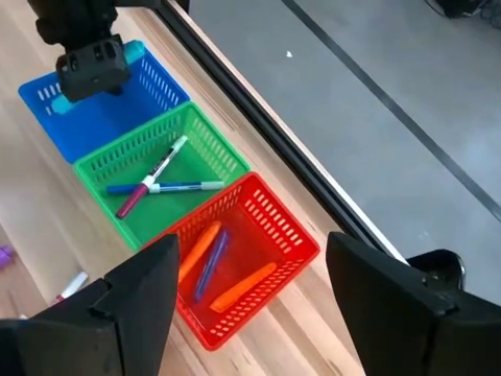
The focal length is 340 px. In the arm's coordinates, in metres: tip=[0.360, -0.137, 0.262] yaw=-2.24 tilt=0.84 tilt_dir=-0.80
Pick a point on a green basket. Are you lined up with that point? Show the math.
Green basket: pixel (194, 163)
Where the gripper would land if lowered straight down: (198, 325)
Error right in the image ≈ -0.011 m
Error up in the image ≈ 0.188 m
Image right, in the arm's axes = (cos(yaw), sin(yaw)) = (cos(-2.24), sin(-2.24)) = (-0.620, -0.784)
Image up, in the arm's axes = (-sin(yaw), cos(yaw)) = (0.784, -0.620)
Move = error right × image right + error up × image up = -0.011 × (-0.620, -0.784) + 0.188 × (0.784, -0.620) = (0.154, -0.108) m
Target = tip + move = (0.360, -0.137) + (0.154, -0.108) = (0.514, -0.245) m
Length of the move = √(0.154² + (-0.108)²) = 0.188 m
Lined up (within 0.02 m)? 0.188 ≥ 0.02, so no
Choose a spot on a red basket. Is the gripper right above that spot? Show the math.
Red basket: pixel (244, 260)
Where the gripper would land if lowered straight down: (198, 325)
Error right in the image ≈ 0.050 m
Error up in the image ≈ 0.070 m
Image right, in the arm's axes = (cos(yaw), sin(yaw)) = (cos(-2.24), sin(-2.24)) = (-0.620, -0.784)
Image up, in the arm's axes = (-sin(yaw), cos(yaw)) = (0.784, -0.620)
Move = error right × image right + error up × image up = 0.050 × (-0.620, -0.784) + 0.070 × (0.784, -0.620) = (0.024, -0.083) m
Target = tip + move = (0.360, -0.137) + (0.024, -0.083) = (0.384, -0.220) m
Length of the move = √(0.024² + (-0.083)²) = 0.086 m
Lined up (within 0.02 m)? 0.086 ≥ 0.02, so no
